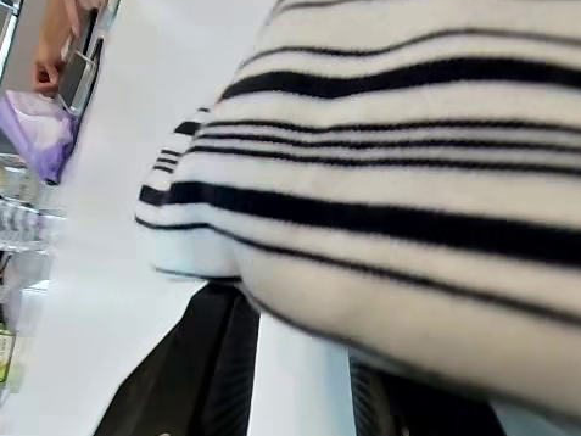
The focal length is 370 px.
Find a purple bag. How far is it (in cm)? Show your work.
Pixel: (39, 127)
Endpoints: (17, 151), (61, 107)
Size in the image = √((61 − 17)² + (151 − 107)²) = 62 px
Physical size ≈ 9.5 cm
Depth = focal length × physical size ÷ size in the image = 370 × 9.5 ÷ 62 = 56.7 cm
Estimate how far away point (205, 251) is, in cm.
7.4
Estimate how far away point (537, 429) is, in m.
0.067
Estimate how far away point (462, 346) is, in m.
0.054
